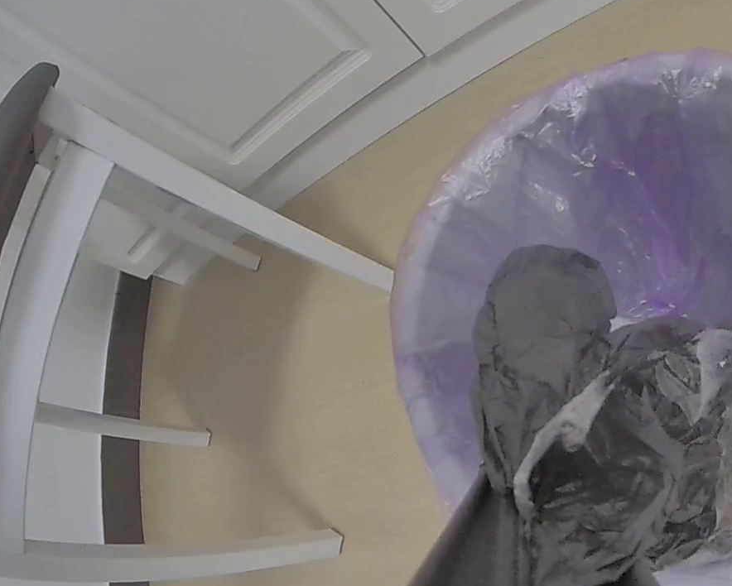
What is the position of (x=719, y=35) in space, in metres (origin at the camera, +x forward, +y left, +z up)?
(0.320, -0.385, 0.300)

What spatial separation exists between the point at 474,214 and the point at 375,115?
1.624 feet

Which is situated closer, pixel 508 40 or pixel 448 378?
pixel 448 378

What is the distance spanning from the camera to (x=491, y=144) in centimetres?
19.5

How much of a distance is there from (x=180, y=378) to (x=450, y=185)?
896mm

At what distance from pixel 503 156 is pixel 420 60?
432 millimetres

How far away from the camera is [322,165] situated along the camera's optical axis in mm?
739

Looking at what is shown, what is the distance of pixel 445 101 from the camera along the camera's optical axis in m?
0.605

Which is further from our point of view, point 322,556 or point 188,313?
point 188,313

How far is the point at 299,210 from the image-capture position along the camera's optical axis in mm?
789

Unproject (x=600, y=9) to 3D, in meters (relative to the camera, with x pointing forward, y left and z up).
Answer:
(0.446, -0.297, 0.393)

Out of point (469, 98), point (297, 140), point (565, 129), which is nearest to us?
point (565, 129)

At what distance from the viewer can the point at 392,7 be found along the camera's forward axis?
46.6cm

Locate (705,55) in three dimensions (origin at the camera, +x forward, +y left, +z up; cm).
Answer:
(12.8, -14.2, 10.5)

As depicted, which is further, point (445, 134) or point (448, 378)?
point (445, 134)

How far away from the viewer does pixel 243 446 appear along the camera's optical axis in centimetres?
71.5

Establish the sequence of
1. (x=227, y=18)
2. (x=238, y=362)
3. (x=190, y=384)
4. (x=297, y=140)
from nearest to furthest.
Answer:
1. (x=227, y=18)
2. (x=297, y=140)
3. (x=238, y=362)
4. (x=190, y=384)

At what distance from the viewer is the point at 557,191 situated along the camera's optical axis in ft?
0.673

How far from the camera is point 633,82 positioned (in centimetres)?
15.6

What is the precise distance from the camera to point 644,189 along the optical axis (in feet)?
0.625

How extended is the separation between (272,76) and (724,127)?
1.836 ft

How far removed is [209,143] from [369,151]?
256 mm

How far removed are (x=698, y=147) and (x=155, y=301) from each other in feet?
4.168
